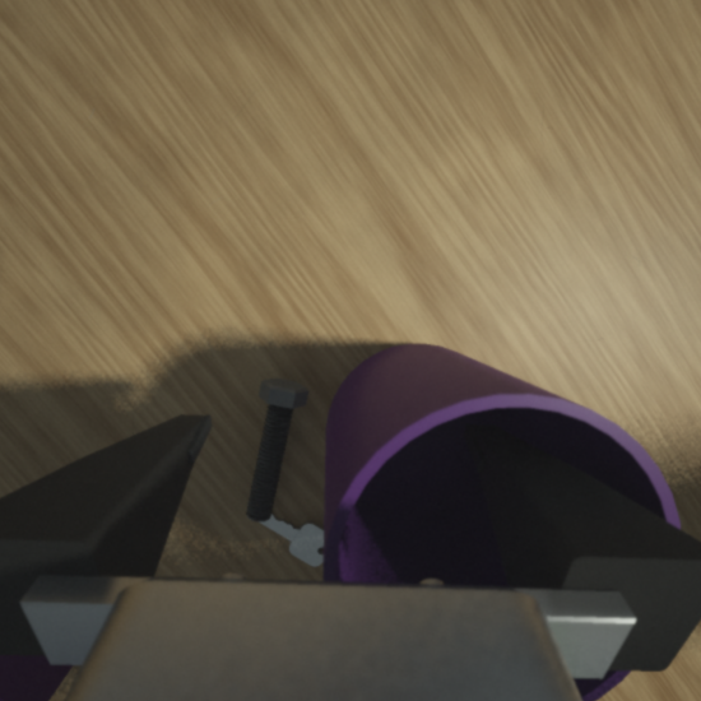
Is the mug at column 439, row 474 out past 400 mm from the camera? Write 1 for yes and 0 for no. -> 0
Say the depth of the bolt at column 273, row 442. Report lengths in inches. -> 7.2 in
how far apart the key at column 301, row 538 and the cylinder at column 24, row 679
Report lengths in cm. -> 12.2 cm
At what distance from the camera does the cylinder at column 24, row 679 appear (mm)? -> 168 mm
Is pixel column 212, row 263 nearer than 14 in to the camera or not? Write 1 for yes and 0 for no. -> 1
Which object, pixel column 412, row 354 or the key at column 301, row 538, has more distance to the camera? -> the key at column 301, row 538
